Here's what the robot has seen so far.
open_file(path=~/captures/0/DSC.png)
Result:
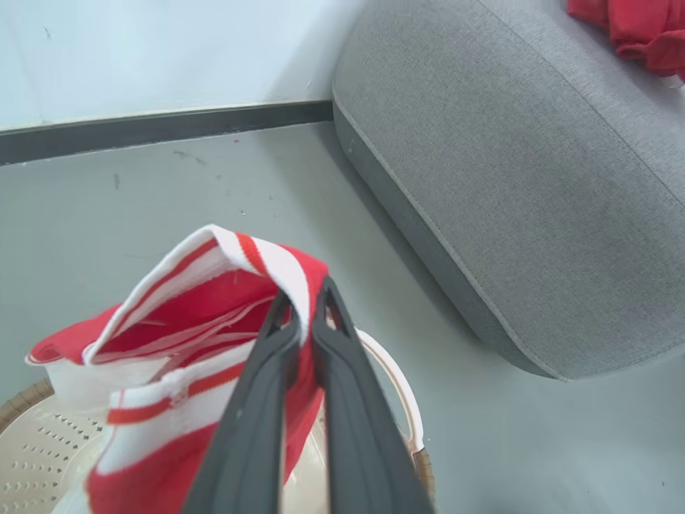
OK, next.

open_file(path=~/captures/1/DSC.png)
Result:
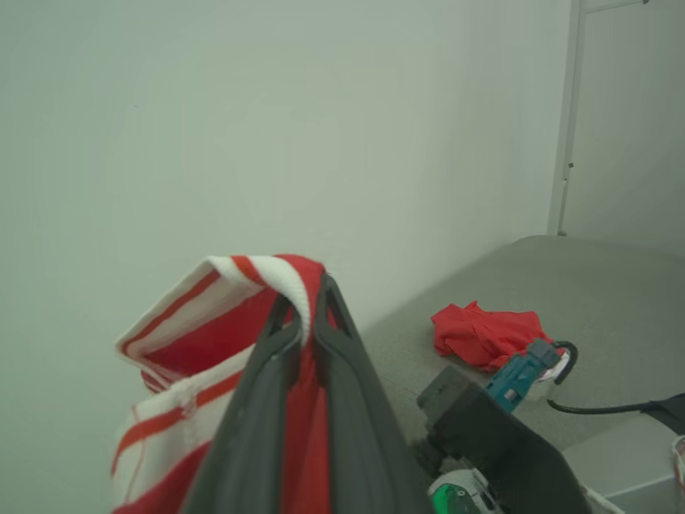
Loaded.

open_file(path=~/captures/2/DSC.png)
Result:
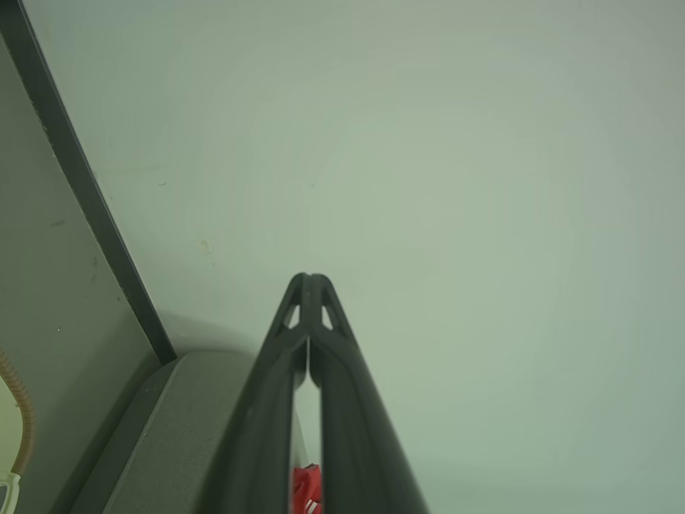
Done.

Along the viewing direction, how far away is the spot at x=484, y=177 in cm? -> 56.5cm
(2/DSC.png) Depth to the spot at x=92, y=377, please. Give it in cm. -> 61.0cm
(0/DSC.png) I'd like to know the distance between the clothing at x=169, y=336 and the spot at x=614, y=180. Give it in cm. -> 40.8cm
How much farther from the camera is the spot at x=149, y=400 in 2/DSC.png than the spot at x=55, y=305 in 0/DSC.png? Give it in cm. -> 28.4cm
